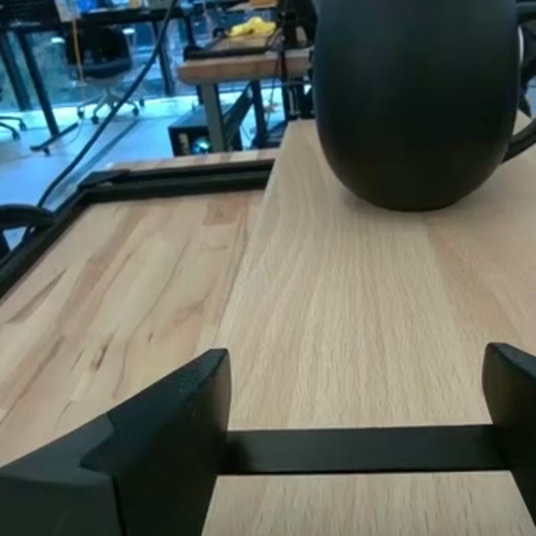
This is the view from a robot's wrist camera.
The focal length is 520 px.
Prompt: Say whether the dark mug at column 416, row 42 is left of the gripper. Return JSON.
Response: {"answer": false}

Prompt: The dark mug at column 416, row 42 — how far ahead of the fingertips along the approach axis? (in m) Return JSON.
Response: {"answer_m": 0.152}

